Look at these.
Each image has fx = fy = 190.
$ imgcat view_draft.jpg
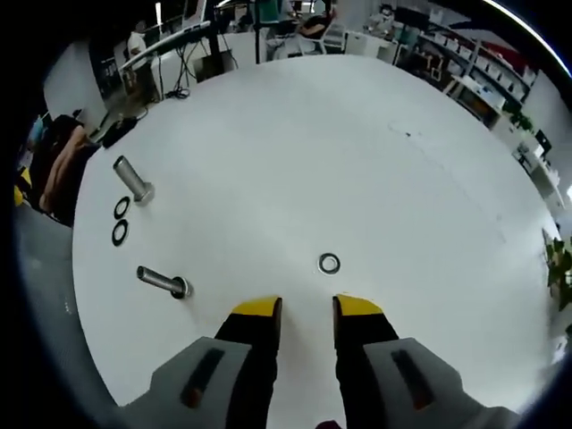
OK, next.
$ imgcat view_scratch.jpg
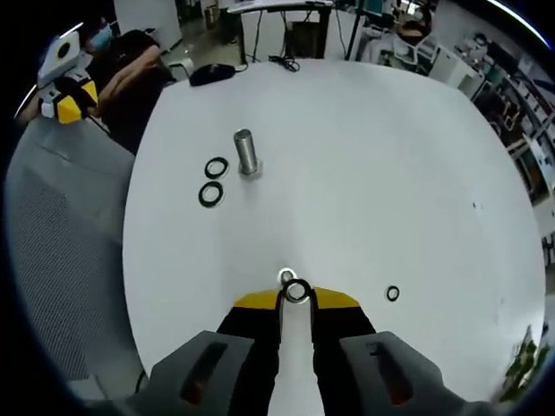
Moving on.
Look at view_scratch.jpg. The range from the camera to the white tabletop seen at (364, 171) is 24 centimetres.
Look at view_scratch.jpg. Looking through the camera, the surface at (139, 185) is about 24 centimetres away.
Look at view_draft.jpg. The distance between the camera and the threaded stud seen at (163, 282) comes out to 10 centimetres.
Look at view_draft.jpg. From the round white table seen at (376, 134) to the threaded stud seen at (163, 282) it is 31 centimetres.
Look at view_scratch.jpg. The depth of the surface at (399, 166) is 24 centimetres.
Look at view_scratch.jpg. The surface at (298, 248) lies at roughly 20 centimetres from the camera.
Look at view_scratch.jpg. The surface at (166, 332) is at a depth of 16 centimetres.
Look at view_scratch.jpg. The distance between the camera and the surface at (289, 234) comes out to 21 centimetres.
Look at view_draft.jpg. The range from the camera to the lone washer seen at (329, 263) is 15 centimetres.
